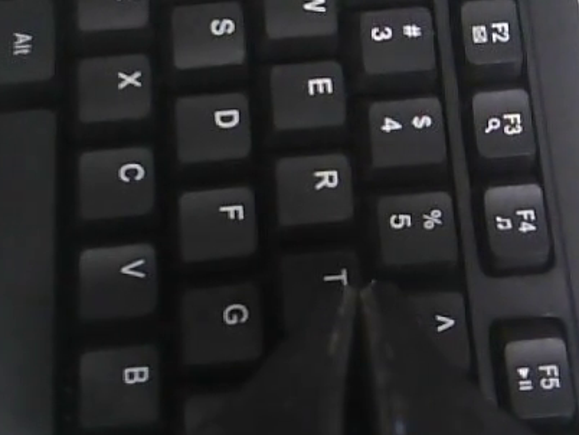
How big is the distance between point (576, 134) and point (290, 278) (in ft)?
0.20

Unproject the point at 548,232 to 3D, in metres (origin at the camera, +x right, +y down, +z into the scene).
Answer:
(0.048, 0.003, 0.129)

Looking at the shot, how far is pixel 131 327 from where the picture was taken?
0.442ft

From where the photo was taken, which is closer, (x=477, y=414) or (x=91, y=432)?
(x=477, y=414)

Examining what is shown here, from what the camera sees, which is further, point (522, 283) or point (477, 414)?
point (522, 283)

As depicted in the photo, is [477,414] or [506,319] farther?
[506,319]

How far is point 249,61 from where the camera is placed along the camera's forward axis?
142 mm

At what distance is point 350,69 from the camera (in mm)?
140

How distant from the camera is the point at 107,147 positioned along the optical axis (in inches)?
5.55

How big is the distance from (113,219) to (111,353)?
25 millimetres

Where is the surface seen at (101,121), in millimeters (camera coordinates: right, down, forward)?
(-36, -19, 141)

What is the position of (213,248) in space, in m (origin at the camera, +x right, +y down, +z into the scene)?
(-0.014, 0.006, 0.135)

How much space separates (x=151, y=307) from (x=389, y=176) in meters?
0.05

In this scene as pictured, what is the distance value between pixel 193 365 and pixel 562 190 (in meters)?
0.08

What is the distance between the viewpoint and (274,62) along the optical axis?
0.14m

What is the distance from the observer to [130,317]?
135 mm

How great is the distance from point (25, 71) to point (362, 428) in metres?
0.09

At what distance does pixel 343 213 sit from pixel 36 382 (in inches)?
2.48

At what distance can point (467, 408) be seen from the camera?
7.7 centimetres

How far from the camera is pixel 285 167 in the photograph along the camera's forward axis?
136 millimetres

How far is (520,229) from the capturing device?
130mm
